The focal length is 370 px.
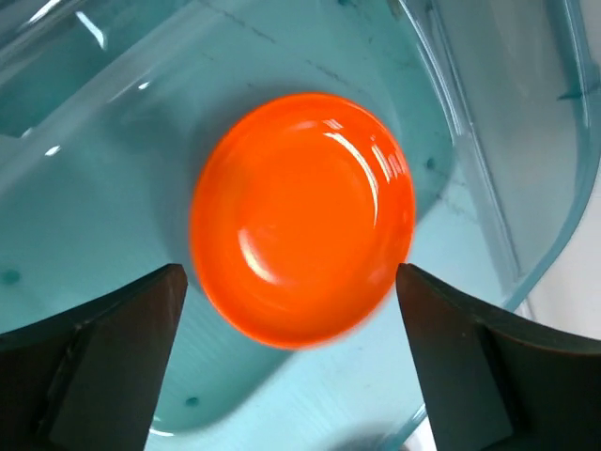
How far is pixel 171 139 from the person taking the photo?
0.196 metres

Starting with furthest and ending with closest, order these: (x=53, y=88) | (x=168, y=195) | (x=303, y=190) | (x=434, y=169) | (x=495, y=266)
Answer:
(x=495, y=266) → (x=434, y=169) → (x=303, y=190) → (x=168, y=195) → (x=53, y=88)

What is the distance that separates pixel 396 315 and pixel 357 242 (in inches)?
3.44

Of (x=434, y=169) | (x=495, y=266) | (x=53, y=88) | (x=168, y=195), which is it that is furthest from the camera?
(x=495, y=266)

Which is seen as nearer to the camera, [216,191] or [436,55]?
[216,191]

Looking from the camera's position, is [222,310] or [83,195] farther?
[222,310]

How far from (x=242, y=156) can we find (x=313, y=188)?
4.8cm

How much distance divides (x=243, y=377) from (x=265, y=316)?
0.054 metres

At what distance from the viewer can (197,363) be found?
234 mm

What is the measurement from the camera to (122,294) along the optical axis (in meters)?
0.107

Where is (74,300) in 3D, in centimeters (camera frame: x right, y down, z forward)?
(-12.2, 3.7, 19.5)

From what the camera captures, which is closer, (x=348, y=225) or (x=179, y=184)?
(x=179, y=184)

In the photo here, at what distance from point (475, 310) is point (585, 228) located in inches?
9.80

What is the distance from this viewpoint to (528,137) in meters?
0.259

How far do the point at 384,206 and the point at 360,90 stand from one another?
0.077 m

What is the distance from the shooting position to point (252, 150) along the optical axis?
0.206m

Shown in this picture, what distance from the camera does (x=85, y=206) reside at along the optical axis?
187mm

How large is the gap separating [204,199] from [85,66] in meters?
0.083

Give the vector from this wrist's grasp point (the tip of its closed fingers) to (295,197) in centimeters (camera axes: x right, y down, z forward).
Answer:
(0.1, -3.6, 7.5)

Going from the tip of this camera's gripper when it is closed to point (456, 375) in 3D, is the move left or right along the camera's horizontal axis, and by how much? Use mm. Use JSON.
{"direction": "right", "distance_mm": 45}

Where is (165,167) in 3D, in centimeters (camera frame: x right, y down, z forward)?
(-7.4, -3.4, 19.8)

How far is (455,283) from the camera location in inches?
12.65

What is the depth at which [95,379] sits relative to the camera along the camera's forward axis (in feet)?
0.281

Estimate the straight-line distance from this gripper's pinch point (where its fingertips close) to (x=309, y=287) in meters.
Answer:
0.095

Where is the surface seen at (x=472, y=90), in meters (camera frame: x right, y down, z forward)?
(0.121, -0.100, 0.260)

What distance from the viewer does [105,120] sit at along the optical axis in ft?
0.595

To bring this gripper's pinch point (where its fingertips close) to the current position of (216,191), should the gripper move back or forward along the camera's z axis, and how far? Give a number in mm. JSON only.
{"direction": "forward", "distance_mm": 53}
